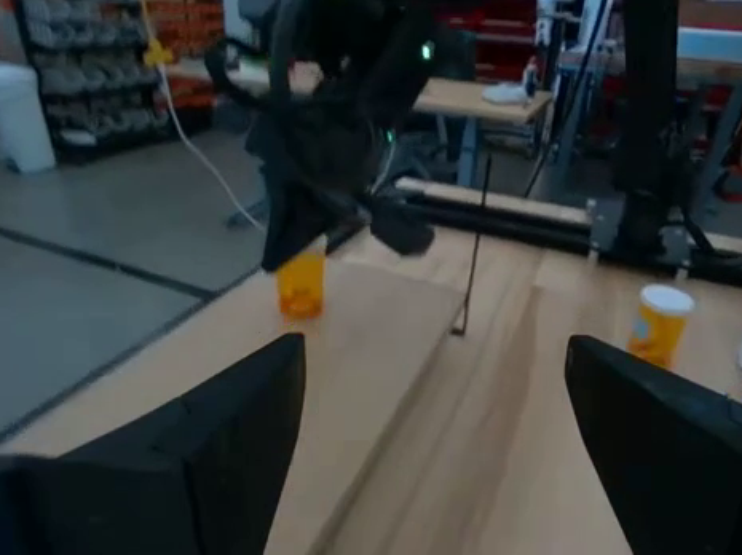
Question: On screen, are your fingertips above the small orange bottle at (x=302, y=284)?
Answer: no

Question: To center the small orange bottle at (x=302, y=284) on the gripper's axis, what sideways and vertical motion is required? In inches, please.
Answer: 3.6 inches to the left, 4.0 inches down

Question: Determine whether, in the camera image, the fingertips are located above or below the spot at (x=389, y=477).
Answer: above

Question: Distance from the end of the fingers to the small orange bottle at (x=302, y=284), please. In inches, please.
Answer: about 13.3 inches

